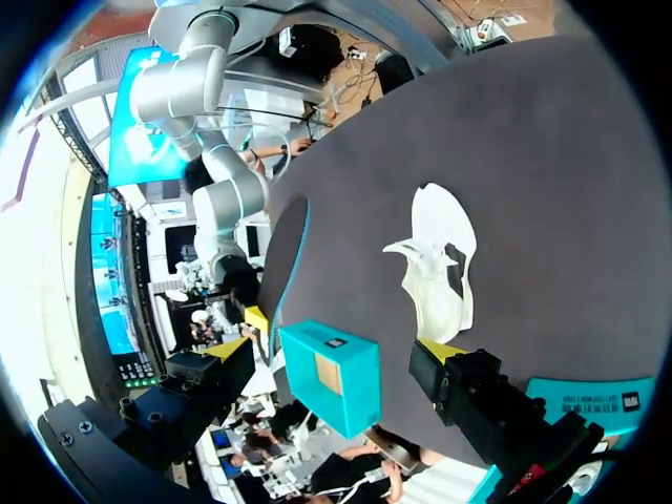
| camera-nearest of the point at (264, 79) and the shoe at (441, 261) | the shoe at (441, 261) |
| deeper object, the point at (165, 285) vs the point at (336, 195) | the point at (165, 285) |
| closer: the point at (400, 188) or the point at (265, 401) | the point at (400, 188) |
| the point at (153, 322) range from camera | 505.9 centimetres |
| the point at (429, 271) depth | 27.5 centimetres |
